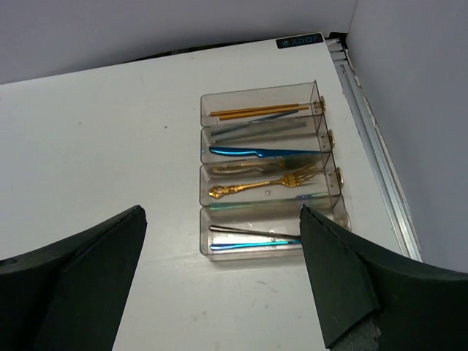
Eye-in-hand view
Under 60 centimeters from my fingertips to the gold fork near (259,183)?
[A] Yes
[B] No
A
